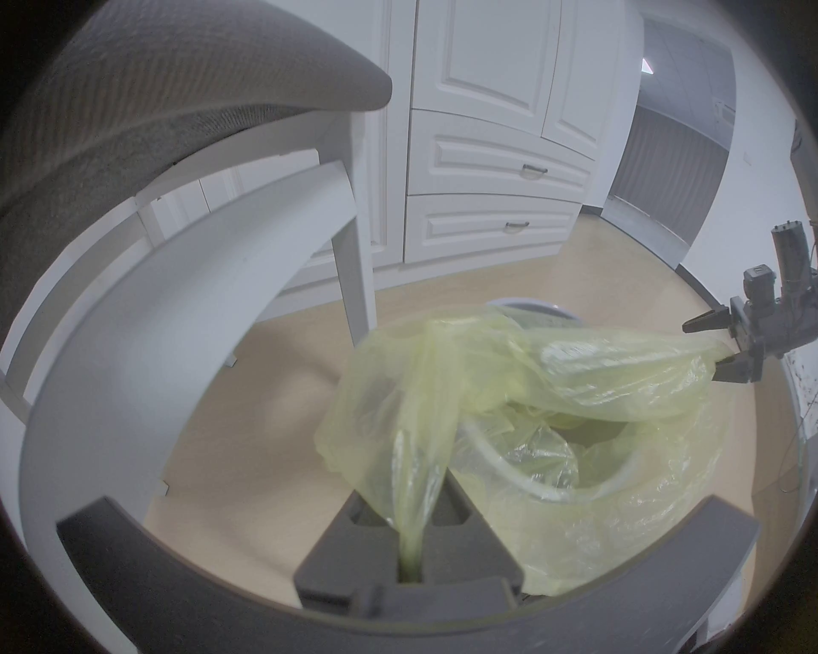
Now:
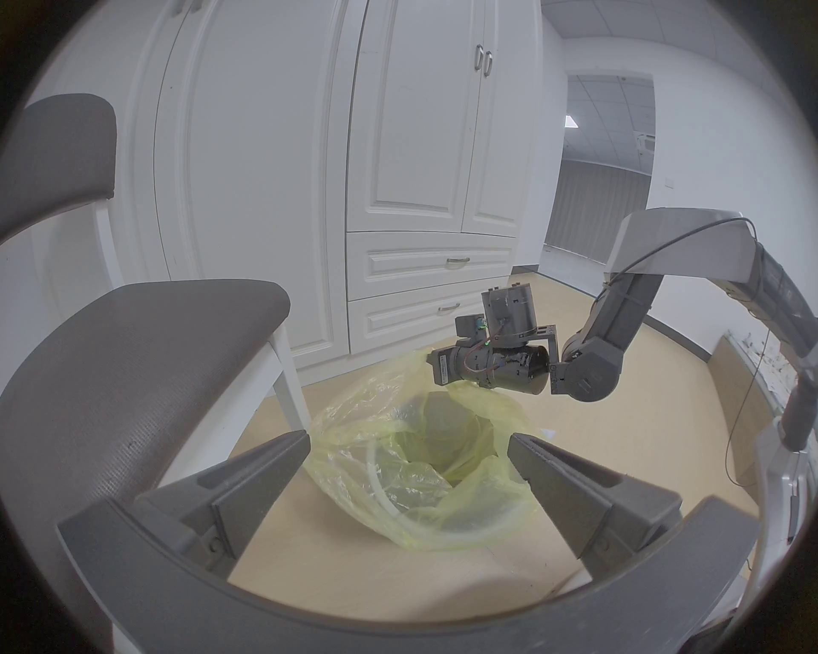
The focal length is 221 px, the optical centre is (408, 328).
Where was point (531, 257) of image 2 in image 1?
[598, 198]
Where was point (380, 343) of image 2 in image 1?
[437, 254]
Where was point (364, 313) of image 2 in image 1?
[424, 213]
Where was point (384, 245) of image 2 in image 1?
[455, 131]
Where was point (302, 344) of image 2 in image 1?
hidden
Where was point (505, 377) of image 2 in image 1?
moved
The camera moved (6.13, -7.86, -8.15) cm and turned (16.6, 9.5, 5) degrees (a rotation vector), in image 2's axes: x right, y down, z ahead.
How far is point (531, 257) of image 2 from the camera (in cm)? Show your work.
In image 1: (598, 198)
Lens distortion: too large to triangulate
Depth: about 214.4 cm
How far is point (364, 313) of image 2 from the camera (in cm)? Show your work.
In image 1: (424, 213)
Lens distortion: too large to triangulate
Depth: about 63.5 cm
